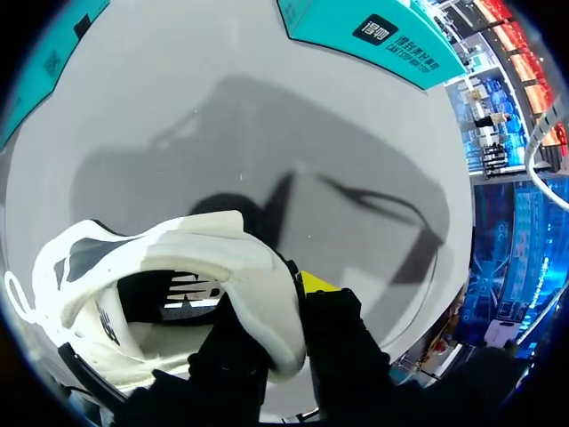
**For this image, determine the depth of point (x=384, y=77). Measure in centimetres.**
It's 25.3 centimetres away.

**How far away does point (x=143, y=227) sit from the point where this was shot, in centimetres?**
Around 13.4 centimetres.

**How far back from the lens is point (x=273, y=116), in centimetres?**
Somewhere near 18.0 centimetres.

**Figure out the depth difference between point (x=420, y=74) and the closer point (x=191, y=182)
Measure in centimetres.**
Estimated 9.6 centimetres.

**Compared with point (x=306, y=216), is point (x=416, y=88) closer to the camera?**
no

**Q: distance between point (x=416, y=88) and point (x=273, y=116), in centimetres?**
~37.6 centimetres

